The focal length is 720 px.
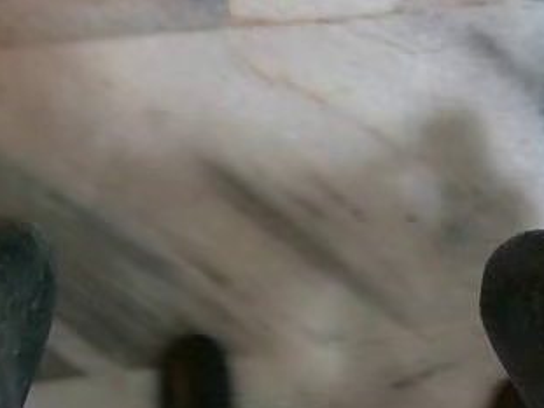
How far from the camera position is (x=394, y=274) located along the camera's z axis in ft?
2.25

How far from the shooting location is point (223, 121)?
67.4cm

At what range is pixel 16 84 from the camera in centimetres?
64.8

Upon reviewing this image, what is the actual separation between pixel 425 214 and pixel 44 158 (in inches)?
14.44

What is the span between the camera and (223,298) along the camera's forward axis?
2.154ft

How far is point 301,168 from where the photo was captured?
682mm

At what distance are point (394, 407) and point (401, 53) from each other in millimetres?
341

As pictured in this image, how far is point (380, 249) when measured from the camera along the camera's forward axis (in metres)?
0.69

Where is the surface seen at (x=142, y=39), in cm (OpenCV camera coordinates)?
(-12.3, -15.8, 67.0)

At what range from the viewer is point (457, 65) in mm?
721

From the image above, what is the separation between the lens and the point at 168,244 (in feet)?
2.15

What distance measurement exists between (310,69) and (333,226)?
15.5cm

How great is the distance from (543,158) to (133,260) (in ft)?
1.37

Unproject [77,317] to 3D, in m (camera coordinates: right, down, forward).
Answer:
(-0.175, 0.103, 0.634)

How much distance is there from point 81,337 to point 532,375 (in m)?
0.59

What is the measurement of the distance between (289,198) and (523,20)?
309 mm

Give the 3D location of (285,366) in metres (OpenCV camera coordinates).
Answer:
(0.013, 0.150, 0.659)

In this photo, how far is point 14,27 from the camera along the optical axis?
0.65m
